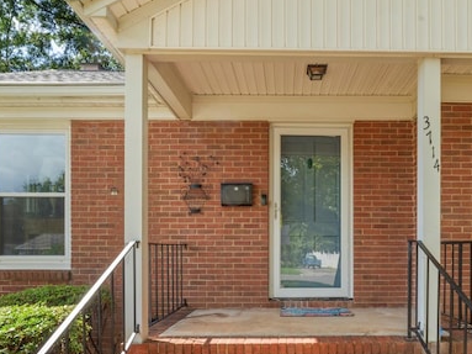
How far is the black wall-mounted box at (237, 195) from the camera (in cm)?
453.5
